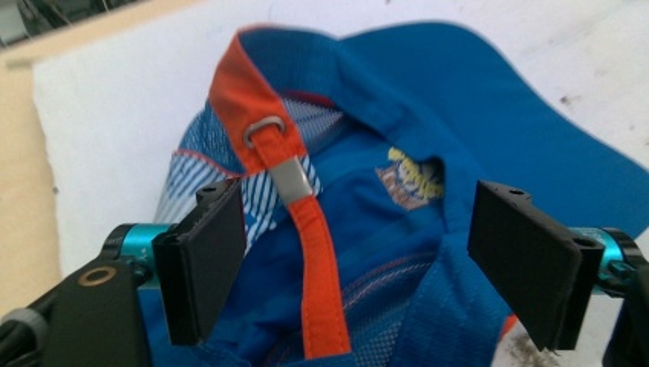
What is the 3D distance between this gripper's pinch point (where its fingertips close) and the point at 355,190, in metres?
0.06

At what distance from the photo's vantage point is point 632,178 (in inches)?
6.54

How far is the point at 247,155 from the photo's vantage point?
164 mm

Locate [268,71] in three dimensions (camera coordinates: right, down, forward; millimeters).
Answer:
(-29, -57, 170)

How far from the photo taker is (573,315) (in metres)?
0.06

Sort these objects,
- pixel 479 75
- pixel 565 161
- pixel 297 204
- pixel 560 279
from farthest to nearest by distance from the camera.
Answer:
pixel 479 75, pixel 565 161, pixel 297 204, pixel 560 279

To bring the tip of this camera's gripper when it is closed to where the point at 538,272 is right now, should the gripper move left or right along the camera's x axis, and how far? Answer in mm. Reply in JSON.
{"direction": "right", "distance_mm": 36}

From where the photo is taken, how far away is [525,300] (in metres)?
0.07

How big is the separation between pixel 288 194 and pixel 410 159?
7.8 cm

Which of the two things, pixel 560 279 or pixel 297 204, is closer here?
pixel 560 279

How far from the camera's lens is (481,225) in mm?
92

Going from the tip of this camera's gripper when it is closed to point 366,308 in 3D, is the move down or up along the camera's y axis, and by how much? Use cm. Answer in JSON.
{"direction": "down", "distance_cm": 4.6}

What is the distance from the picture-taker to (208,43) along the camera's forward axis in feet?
0.86

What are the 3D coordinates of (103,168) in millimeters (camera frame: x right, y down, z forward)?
(-138, -9, 207)

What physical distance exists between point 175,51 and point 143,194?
0.13 meters

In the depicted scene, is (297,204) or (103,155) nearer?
(297,204)

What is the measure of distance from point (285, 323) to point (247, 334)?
18mm

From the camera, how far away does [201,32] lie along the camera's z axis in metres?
0.27

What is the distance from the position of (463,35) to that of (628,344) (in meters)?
0.19

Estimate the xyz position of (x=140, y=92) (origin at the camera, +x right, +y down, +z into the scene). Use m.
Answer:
(-0.133, -0.066, 0.238)

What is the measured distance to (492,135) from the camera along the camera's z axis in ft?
0.65

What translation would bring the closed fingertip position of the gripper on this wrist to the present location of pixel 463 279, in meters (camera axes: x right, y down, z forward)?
(0.044, 0.030, 0.014)

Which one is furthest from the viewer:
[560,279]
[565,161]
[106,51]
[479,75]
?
[106,51]

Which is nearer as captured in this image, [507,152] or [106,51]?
[507,152]

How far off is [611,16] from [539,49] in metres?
0.07

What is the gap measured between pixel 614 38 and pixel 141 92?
13.55 inches

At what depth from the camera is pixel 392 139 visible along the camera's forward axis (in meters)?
0.20
